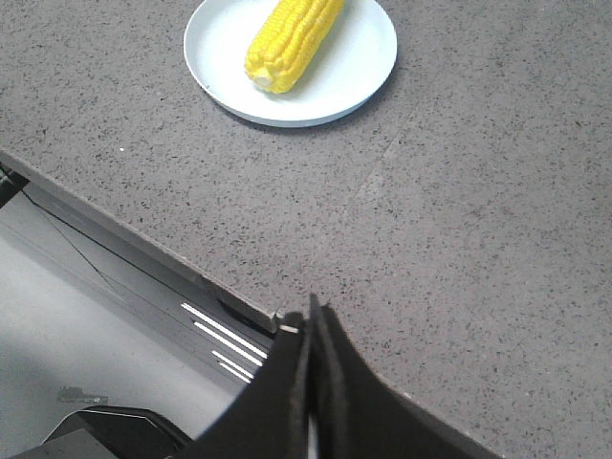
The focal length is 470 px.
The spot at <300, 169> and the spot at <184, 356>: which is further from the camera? spot at <184, 356>
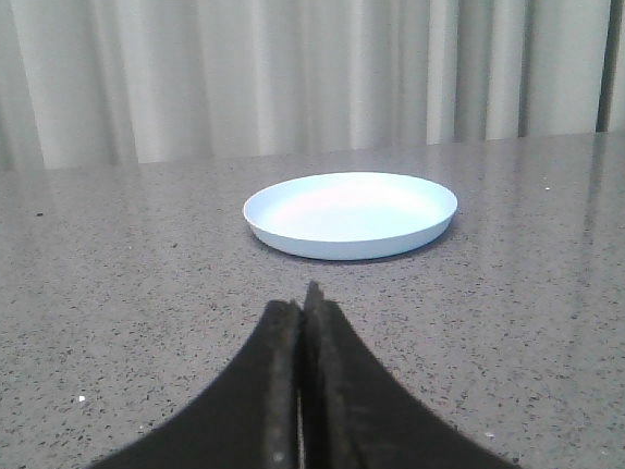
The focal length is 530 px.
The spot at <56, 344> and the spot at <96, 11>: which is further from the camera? spot at <96, 11>
